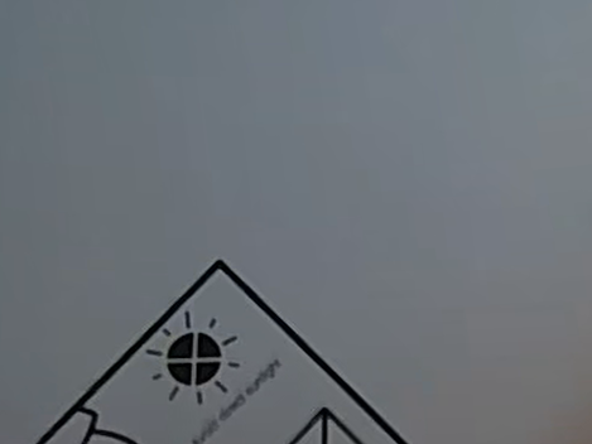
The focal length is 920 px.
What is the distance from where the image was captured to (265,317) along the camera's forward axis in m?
0.260

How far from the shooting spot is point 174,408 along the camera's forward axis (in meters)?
0.259

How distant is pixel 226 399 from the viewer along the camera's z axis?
0.853ft

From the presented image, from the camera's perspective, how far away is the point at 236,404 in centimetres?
26.0

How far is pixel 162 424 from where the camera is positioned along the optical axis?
0.259m

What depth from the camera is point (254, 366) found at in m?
0.260

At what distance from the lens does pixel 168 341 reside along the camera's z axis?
0.259 m

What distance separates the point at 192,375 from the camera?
0.852ft

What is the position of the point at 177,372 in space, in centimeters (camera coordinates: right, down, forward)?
(-3.1, 4.0, 25.9)

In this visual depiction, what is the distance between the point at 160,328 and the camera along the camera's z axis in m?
0.258
